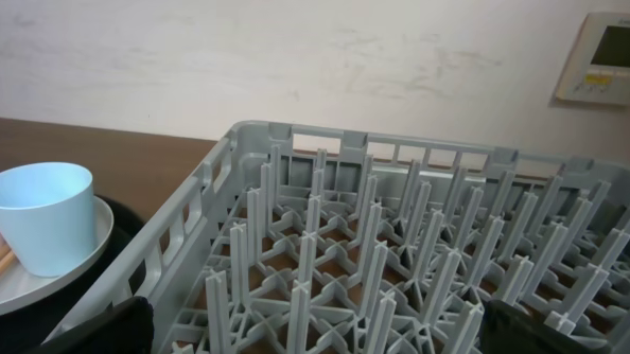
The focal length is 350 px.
Operator: To tow the light blue cup toward the nearer side edge of the picture, do you pull it left?
Robot: Yes
Operator: Suppose two grippers wait at opposite side edges of the image. Which one, right or left, has the shorter reach to the light blue cup?
Robot: Left
Operator: Of two statements, 'the pale round plate at <19, 287> is left of the centre' and 'the pale round plate at <19, 287> is right of the centre', which is false, the first or the second?
Robot: The second
